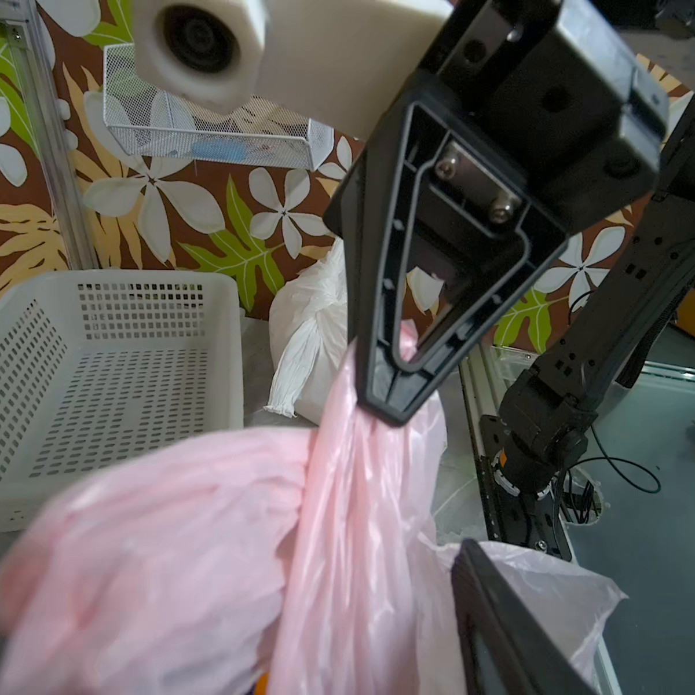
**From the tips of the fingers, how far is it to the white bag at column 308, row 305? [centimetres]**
Around 40.9 centimetres.

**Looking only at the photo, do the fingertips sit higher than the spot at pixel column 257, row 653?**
Yes.

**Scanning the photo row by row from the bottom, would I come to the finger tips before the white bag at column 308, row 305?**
Yes.

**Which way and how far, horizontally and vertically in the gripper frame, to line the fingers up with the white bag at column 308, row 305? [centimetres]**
6.1 centimetres to the left / 9.2 centimetres down.

